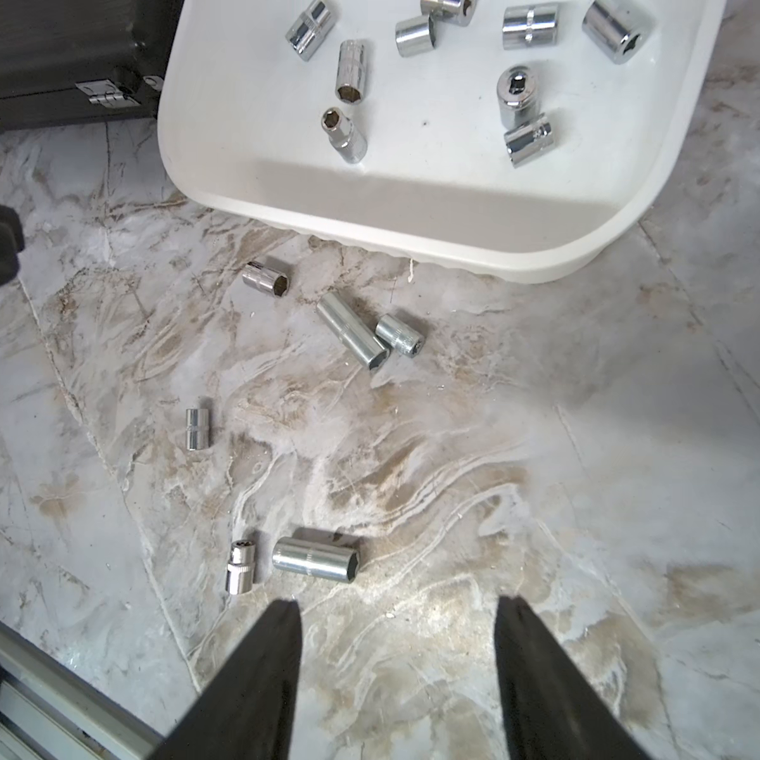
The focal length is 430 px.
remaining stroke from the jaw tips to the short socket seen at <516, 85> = 7.3 in.
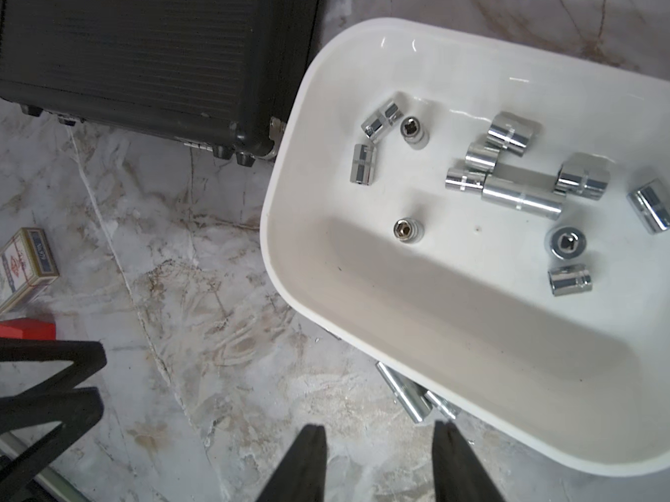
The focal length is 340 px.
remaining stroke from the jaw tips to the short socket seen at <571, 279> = 4.3 in.
